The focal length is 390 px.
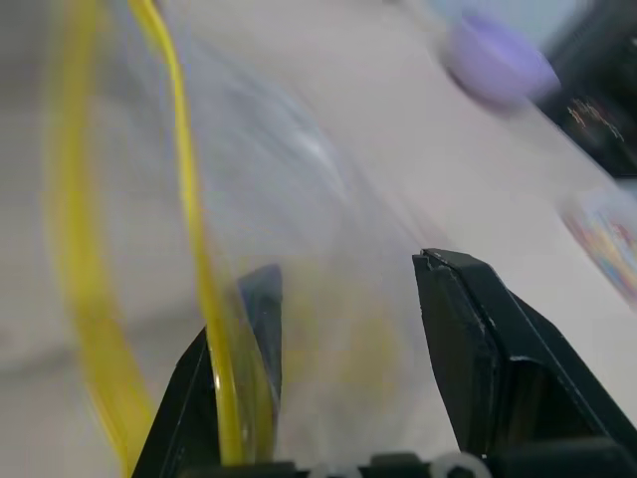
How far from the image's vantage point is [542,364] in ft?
0.199

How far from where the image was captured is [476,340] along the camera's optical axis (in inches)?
2.52

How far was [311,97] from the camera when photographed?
295 millimetres

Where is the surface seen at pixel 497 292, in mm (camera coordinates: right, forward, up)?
(32, 70, -10)

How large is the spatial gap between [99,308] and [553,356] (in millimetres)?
147

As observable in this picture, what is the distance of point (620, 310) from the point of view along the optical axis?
0.300 m

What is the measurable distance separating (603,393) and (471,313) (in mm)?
22

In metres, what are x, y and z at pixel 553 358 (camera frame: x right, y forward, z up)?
(0.038, 0.062, -0.019)

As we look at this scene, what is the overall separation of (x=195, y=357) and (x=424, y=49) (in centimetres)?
49.9

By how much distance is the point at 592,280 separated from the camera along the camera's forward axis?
31.0 cm

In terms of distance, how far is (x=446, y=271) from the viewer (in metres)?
0.078

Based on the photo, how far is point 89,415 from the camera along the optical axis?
0.413 ft

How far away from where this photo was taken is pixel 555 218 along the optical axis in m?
0.348

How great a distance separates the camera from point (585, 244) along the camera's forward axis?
33.6cm

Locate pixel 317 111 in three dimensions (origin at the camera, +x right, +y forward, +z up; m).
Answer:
(-0.001, 0.286, 0.094)
